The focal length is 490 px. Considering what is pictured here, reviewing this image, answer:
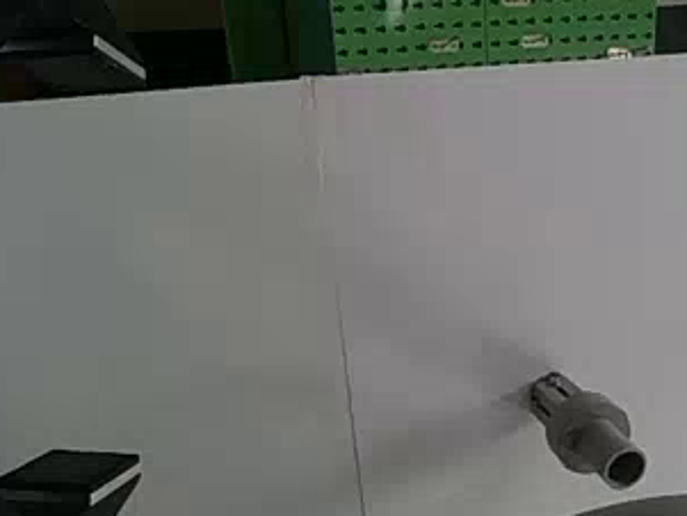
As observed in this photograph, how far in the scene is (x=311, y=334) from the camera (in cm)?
42.7

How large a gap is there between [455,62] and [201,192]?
0.926 m

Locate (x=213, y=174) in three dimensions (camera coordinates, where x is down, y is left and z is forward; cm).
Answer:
(-6.5, 10.0, 39.2)

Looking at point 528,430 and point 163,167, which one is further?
point 528,430

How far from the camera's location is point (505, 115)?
40.9 cm

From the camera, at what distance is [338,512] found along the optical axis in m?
0.466

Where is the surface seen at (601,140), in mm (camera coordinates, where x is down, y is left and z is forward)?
(-105, -230, 424)

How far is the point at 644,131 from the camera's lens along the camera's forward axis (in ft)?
1.401

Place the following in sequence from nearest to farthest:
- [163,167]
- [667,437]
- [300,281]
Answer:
[163,167] < [300,281] < [667,437]

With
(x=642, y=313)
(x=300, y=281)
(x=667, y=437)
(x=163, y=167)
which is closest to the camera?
(x=163, y=167)

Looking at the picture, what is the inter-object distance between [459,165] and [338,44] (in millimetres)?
805

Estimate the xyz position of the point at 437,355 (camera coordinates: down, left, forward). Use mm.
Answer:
(89, -87, 445)

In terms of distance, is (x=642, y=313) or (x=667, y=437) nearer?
(x=642, y=313)

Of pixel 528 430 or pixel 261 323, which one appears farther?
pixel 528 430

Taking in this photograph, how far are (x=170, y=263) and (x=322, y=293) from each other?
125mm

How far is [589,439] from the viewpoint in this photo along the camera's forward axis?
1.240ft

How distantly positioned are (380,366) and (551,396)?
16.3cm

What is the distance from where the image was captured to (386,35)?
111.2 centimetres

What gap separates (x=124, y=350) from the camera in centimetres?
41.2

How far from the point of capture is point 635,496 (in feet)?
1.680

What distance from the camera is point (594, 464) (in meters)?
0.371

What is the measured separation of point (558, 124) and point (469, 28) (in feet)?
2.725

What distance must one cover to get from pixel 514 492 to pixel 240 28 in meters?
0.534
